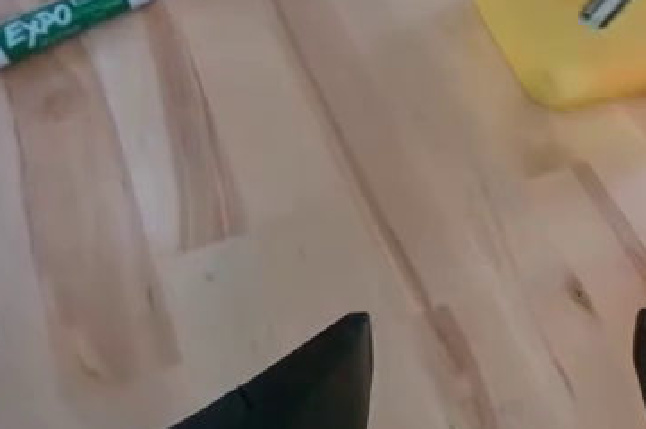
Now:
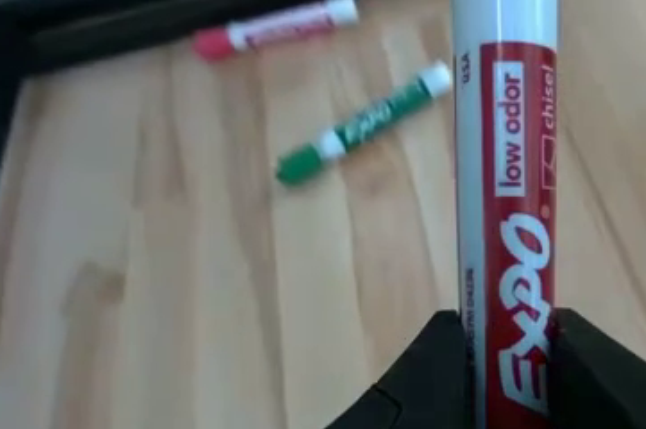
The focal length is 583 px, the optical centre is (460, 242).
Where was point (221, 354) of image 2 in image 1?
out of view
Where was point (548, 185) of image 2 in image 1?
moved
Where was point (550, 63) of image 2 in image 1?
moved
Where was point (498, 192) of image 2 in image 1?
moved
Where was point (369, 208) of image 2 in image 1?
[46, 130]
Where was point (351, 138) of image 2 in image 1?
[15, 44]
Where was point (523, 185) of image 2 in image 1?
moved
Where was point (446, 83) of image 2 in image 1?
out of view
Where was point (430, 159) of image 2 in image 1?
[130, 75]
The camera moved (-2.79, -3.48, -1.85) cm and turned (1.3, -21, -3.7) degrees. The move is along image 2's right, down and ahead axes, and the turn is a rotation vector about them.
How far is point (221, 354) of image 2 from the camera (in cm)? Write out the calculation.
Match in image 1: out of view, so can't triangulate
Estimated depth ≈ 30.6 cm
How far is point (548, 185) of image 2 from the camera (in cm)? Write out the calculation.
Match in image 1: it moved, so can't triangulate
Estimated depth ≈ 9.4 cm
